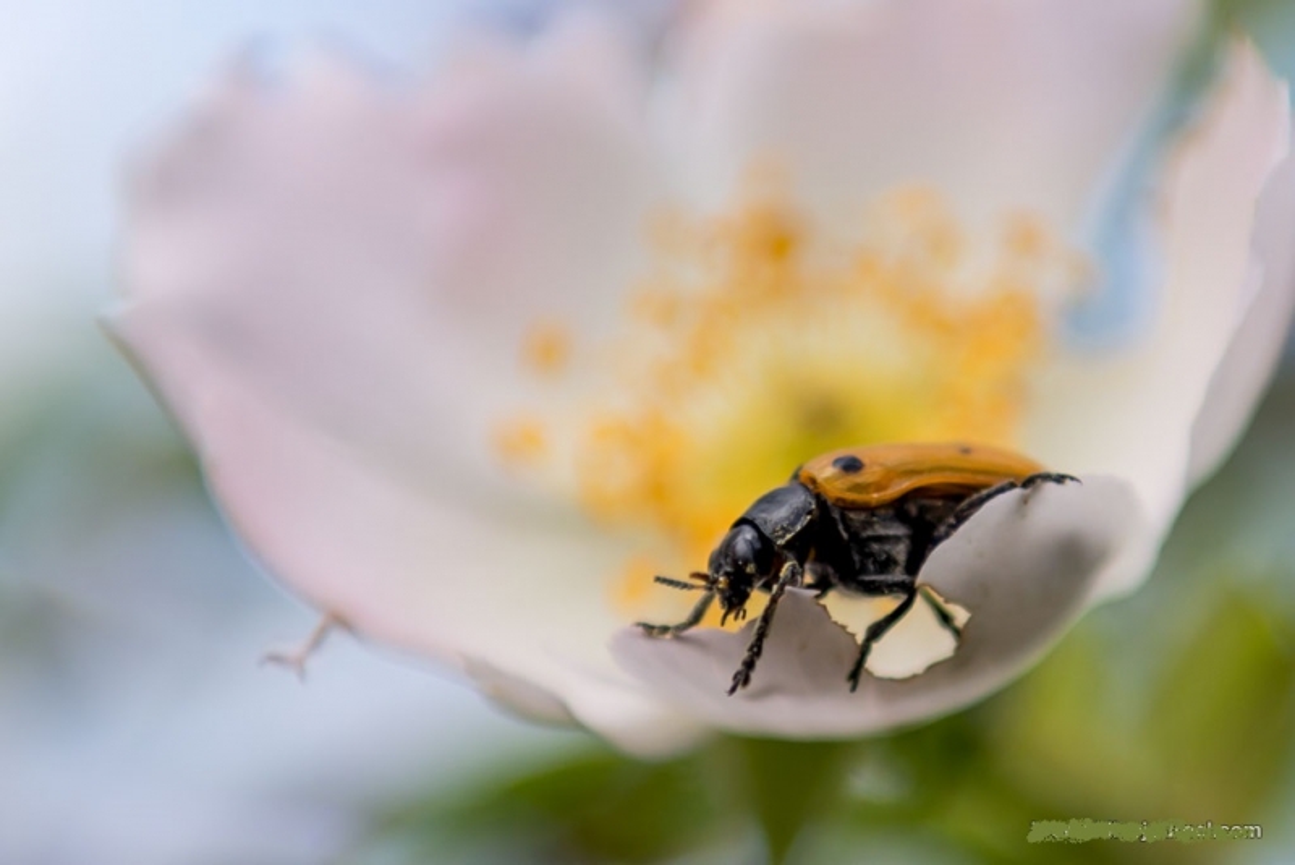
Measured along its longest side, the beetle at (853,533) is about 1 centimeter.
